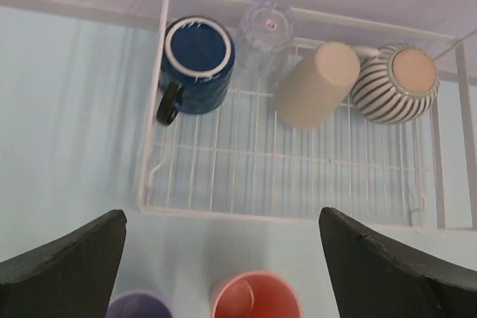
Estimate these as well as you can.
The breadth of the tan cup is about 7 cm.
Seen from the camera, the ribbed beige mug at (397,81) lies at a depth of 41 cm.
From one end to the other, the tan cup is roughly 12 cm.
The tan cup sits 36 cm from the camera.
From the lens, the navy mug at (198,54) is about 36 cm away.
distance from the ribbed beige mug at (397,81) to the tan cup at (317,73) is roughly 12 cm
